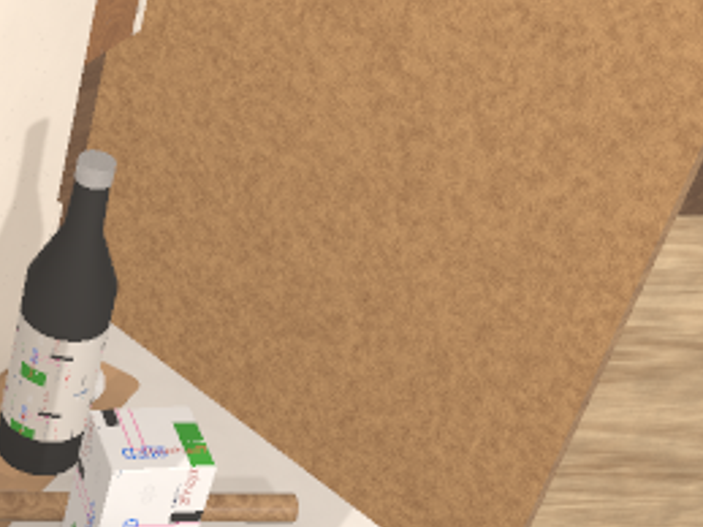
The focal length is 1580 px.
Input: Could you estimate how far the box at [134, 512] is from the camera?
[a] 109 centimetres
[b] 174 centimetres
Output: a
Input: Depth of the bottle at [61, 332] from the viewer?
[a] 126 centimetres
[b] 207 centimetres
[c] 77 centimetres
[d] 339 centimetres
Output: a
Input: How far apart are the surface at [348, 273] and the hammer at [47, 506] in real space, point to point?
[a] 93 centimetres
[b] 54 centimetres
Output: b
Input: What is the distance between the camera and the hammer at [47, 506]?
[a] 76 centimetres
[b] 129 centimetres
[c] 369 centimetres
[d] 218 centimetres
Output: b
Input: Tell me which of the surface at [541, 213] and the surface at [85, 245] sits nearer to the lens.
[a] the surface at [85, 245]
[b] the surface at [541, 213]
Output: a
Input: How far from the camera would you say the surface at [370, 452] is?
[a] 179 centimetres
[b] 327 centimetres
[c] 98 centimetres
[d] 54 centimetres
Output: a
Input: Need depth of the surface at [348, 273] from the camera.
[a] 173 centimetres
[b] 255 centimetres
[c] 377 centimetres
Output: a
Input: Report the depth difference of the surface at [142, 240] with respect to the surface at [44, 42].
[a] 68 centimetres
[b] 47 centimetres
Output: a
